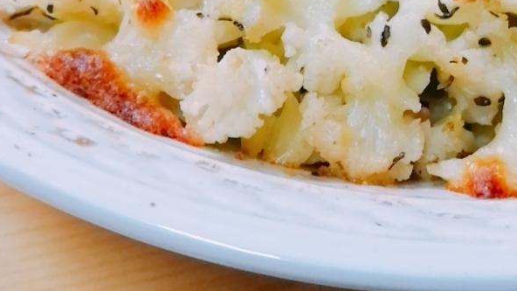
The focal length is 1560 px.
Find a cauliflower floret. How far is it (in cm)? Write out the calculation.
Position in the image: (237, 94)
Edge pixels: (187, 121), (293, 68)
Span in the image = √((293 - 187)² + (121 - 68)²) = 119 px
Real span ≈ 2.7 cm
Depth = focal length · real span / span in the image = 1560 · 2.7 / 119 = 35.4 cm
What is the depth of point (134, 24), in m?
0.364
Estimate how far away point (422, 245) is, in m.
0.313
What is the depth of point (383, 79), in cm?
36.0
